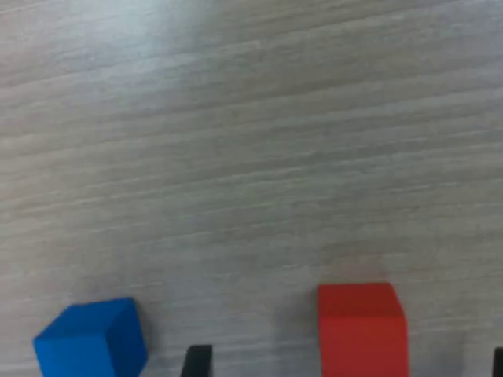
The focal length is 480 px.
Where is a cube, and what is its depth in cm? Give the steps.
Location: (95, 338)
Edge pixels: (35, 350), (142, 335)
Size in the image = √((142 - 35)² + (350 - 335)²) = 108 px
Physical size ≈ 3.5 cm
Distance from the camera = focal length · physical size / size in the image = 480 · 3.5 / 108 = 15.6 cm
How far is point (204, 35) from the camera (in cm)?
15.3
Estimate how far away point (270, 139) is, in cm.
15.8
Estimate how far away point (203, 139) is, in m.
0.16
